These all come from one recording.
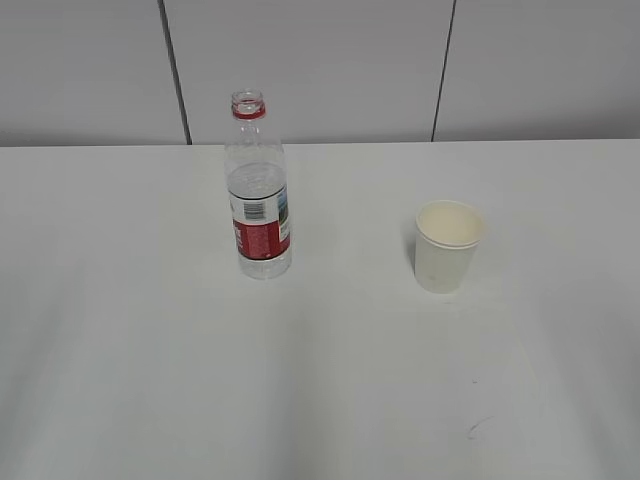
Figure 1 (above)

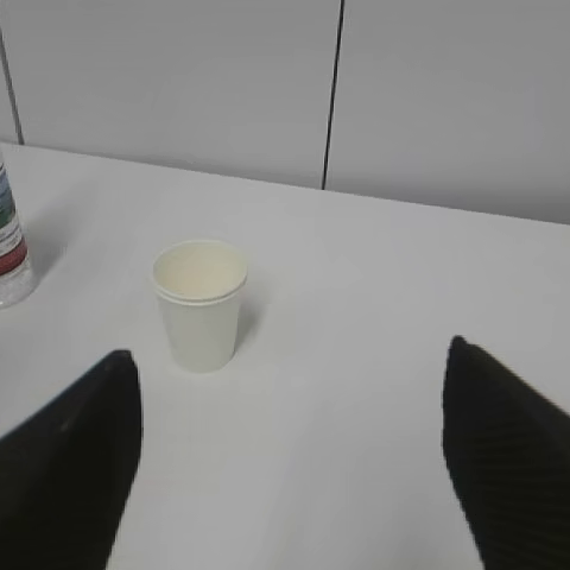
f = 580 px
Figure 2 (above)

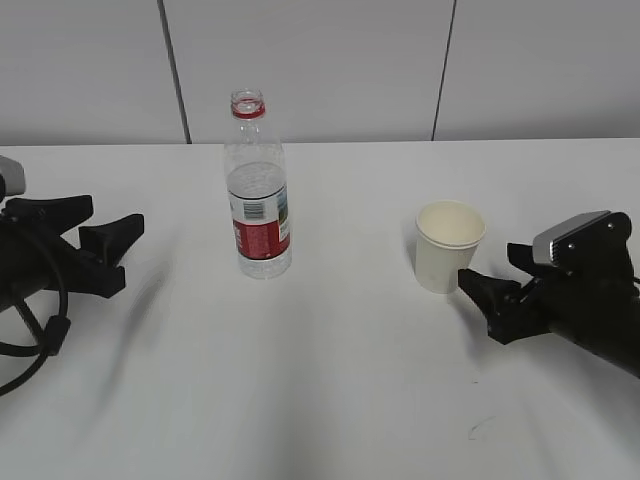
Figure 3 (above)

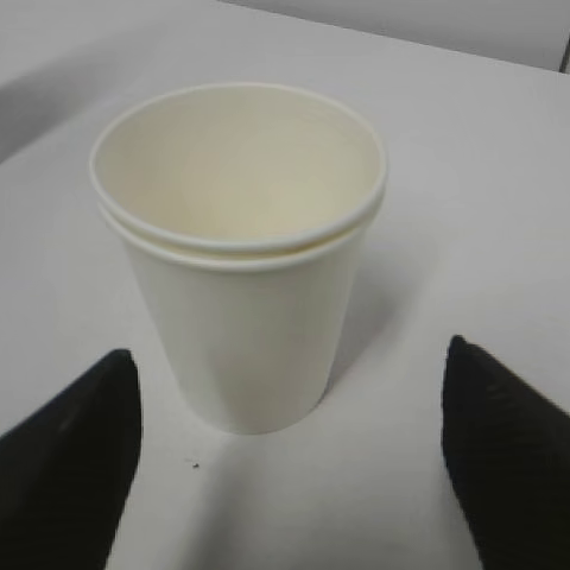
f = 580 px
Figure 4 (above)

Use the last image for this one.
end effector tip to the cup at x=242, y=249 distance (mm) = 30
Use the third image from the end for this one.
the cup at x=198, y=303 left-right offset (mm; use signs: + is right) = -63
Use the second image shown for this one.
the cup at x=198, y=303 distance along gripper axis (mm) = 272
